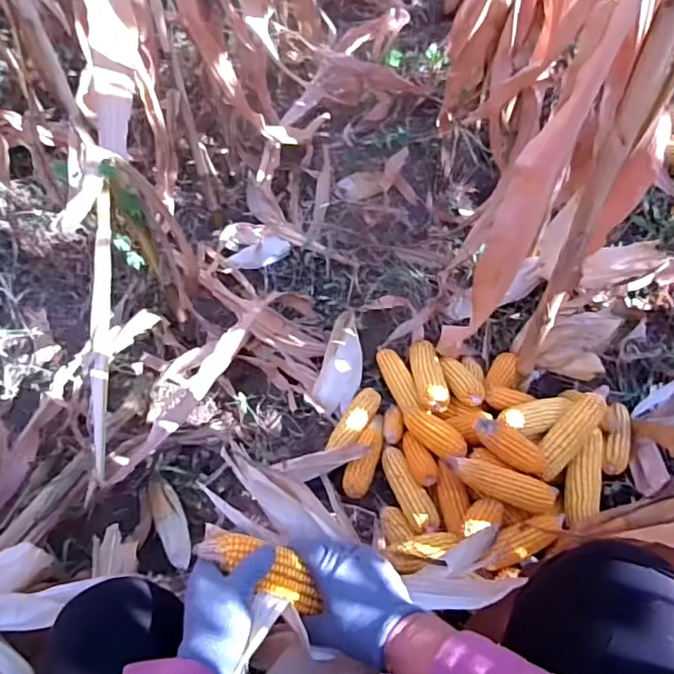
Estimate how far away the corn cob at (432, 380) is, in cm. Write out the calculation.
Opposite edges: (418, 341), (439, 412)
Actual span ≈ 14.0 cm
Span in the image = sqrt((439 - 418)^2 + (412 - 341)^2) = 74 px
Focal length ≈ 560 px
Distance from the camera = focal length * actual span / span in the image = 560 * 14.0 / 74 = 105.9 cm
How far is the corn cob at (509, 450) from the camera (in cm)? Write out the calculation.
Opposite edges: (475, 422), (544, 470)
Actual span ≈ 13.4 cm
Span in the image = sqrt((544 - 475)^2 + (470 - 422)^2) = 84 px
Distance from the camera = focal length * actual span / span in the image = 560 * 13.4 / 84 = 89.3 cm
